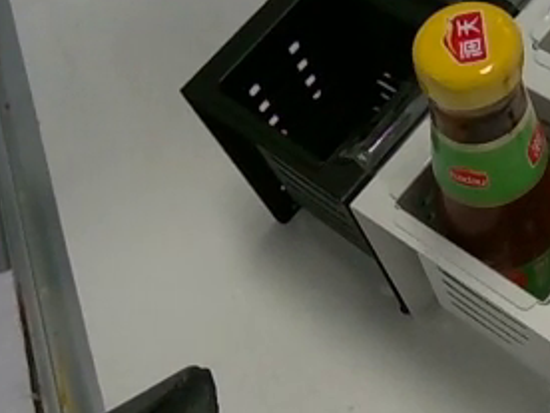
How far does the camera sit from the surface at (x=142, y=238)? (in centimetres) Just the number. 51.7
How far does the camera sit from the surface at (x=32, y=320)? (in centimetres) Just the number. 51.7
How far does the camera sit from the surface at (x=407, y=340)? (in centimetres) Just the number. 42.1
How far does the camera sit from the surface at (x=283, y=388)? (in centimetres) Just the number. 43.3
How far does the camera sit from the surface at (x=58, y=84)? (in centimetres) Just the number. 61.1
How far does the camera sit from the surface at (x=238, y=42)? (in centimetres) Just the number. 38.5
